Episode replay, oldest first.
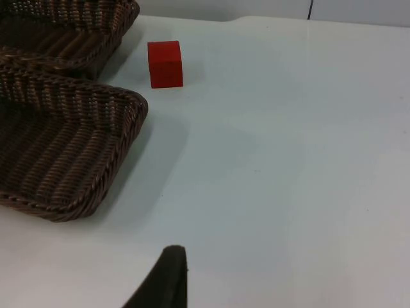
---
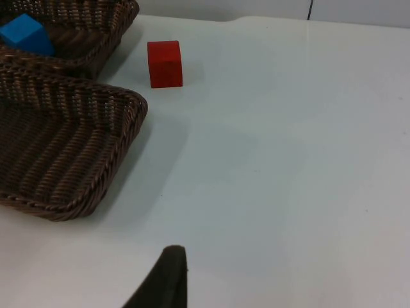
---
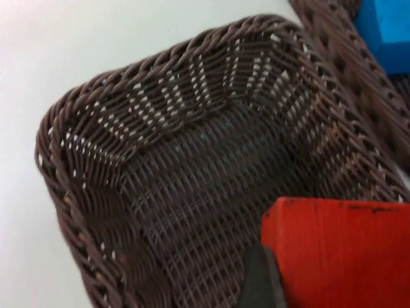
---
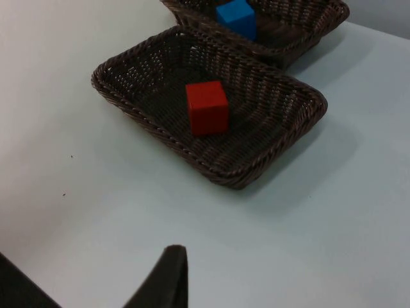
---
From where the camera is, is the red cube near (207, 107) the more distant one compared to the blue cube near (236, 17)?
no

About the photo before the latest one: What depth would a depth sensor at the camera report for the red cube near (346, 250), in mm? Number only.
100

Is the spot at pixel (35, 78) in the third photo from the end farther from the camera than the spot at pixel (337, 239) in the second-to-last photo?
yes

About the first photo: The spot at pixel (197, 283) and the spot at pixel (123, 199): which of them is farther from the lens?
spot at pixel (123, 199)

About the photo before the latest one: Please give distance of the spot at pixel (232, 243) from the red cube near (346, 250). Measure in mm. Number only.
175

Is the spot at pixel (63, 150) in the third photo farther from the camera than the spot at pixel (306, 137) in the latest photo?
no

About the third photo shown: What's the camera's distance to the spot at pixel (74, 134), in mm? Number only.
250

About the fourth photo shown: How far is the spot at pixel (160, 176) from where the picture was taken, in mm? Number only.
501

